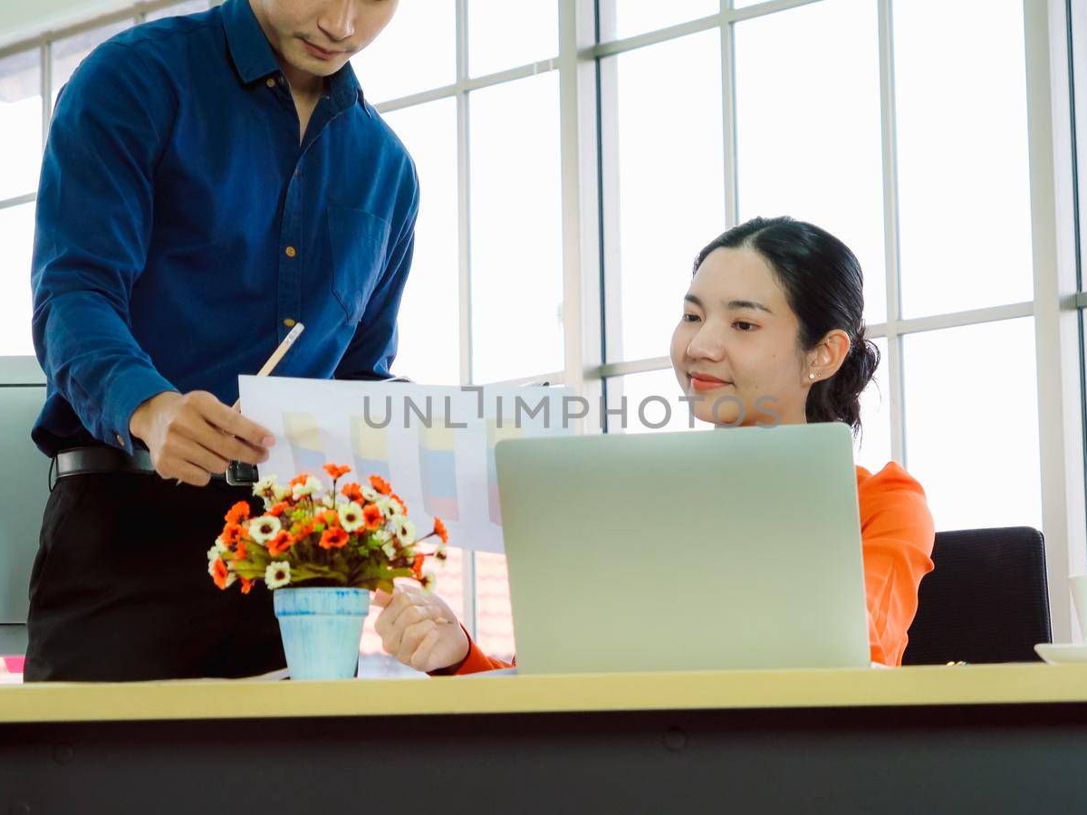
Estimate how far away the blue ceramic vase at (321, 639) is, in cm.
335.3
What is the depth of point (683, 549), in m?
3.165
